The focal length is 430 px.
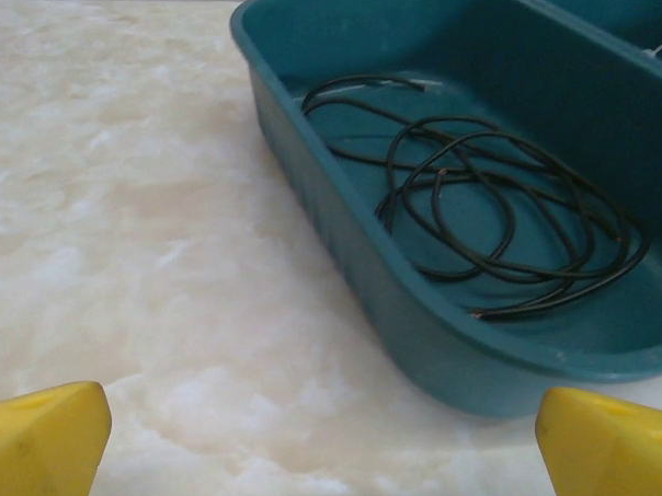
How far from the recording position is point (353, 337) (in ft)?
0.559

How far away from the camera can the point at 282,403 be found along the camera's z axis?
151 mm

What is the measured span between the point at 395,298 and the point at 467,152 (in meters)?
0.154

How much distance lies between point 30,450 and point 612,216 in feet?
0.796

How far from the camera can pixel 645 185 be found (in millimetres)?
200

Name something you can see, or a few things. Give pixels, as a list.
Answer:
- black cables [491, 214]

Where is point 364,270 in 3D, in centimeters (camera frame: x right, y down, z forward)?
(1.1, 0.8, 14.6)

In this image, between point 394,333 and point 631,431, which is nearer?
point 631,431

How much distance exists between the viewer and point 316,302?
18.0 cm

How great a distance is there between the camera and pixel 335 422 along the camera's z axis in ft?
0.486

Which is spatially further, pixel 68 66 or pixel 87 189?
pixel 68 66

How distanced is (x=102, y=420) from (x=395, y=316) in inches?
3.23

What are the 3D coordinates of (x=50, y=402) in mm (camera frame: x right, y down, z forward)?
(-52, 29, 78)

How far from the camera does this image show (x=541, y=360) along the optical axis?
0.314 ft

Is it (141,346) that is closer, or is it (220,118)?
(141,346)

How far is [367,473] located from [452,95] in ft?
0.784

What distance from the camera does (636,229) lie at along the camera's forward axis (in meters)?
0.199

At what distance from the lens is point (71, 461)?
0.266 ft
